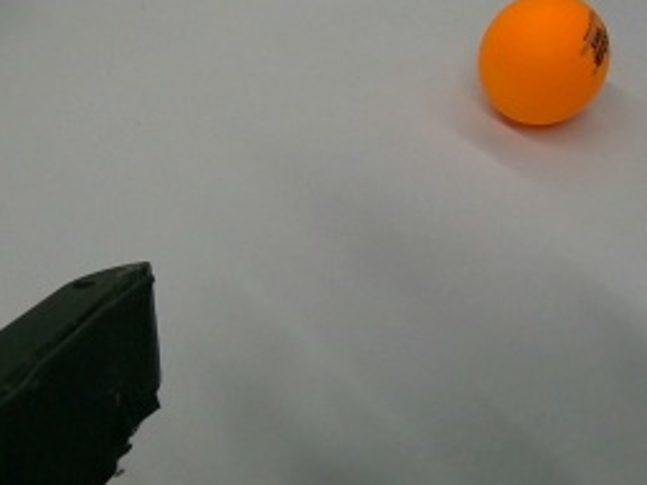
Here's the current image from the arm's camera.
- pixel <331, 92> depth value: 20 centimetres
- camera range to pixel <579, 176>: 16 centimetres
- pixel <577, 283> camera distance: 14 centimetres
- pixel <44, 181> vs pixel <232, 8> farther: pixel <232, 8>
